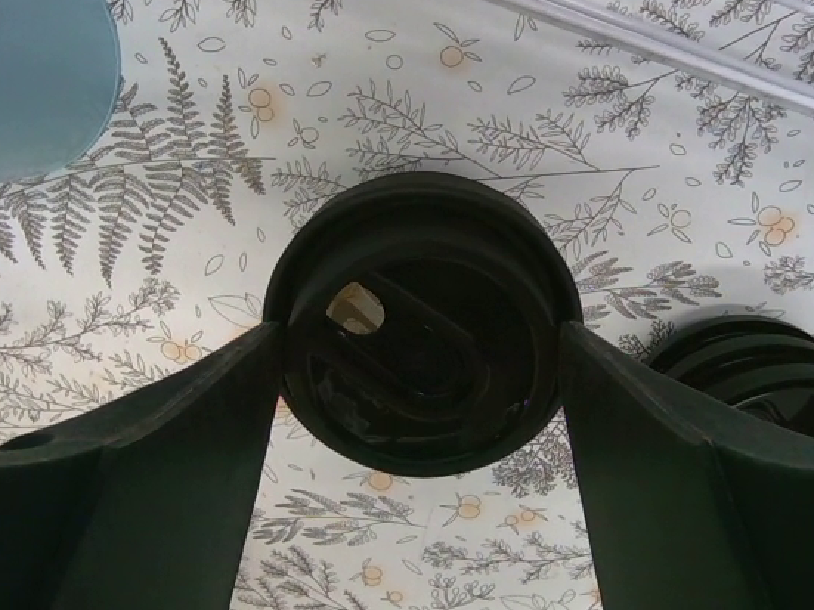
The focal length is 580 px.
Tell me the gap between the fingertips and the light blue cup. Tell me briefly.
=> The straight-line distance between the gripper tips and the light blue cup is 160 millimetres.
